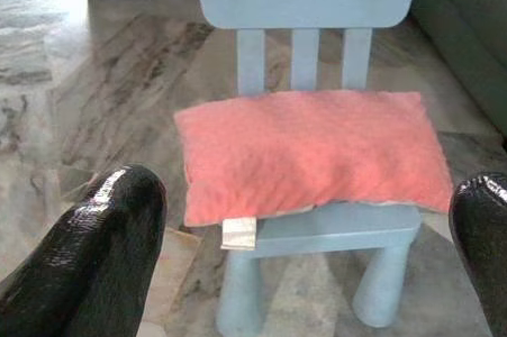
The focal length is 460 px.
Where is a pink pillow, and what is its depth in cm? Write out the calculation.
Pixel: (272, 154)
Edges: (185, 161), (439, 146)
Apparent span = sqrt((439 - 185)^2 + (161 - 146)^2) = 254 px
True span: about 39.3 cm
Depth = focal length * true span / apparent span = 460 * 39.3 / 254 = 71.2 cm
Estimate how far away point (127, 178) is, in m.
0.092
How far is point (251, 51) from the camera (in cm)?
76.1
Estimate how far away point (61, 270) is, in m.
0.064
